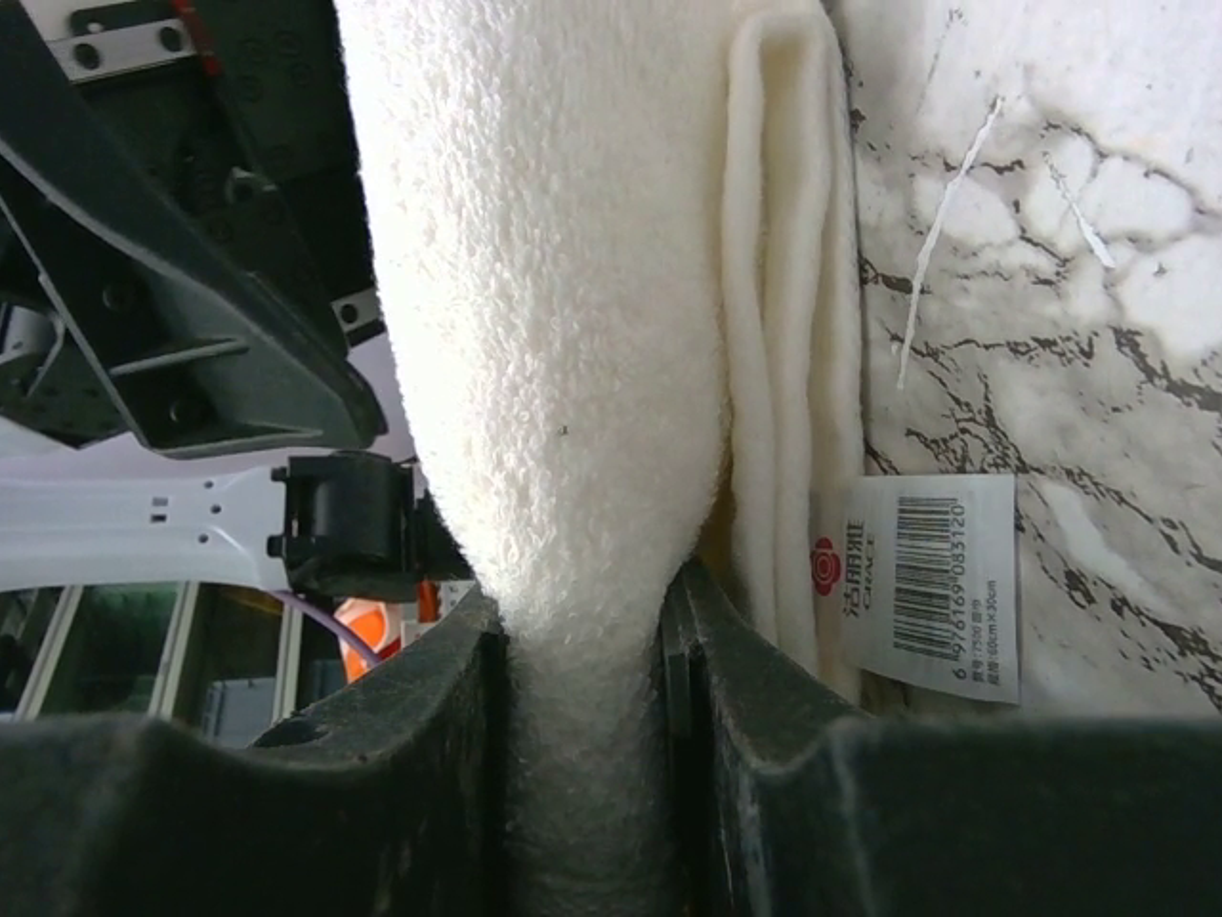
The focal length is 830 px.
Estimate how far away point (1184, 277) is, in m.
0.08
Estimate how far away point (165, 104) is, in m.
0.21
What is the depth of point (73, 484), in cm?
46.2
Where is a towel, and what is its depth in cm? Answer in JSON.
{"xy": [602, 142], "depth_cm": 11.6}
